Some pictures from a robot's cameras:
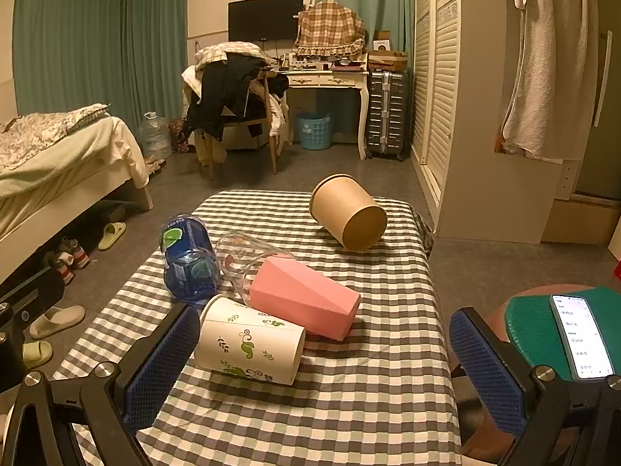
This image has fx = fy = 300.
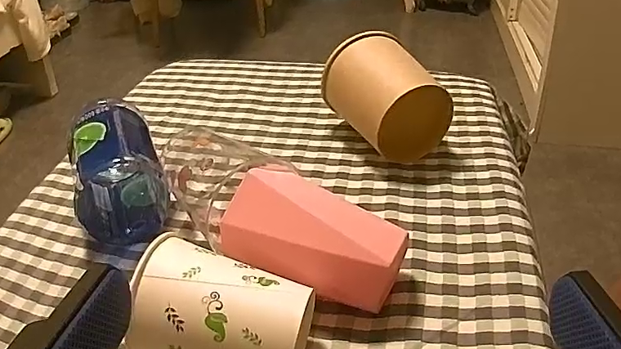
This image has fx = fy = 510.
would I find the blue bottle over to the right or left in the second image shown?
left

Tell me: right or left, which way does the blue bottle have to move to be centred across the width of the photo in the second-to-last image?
right

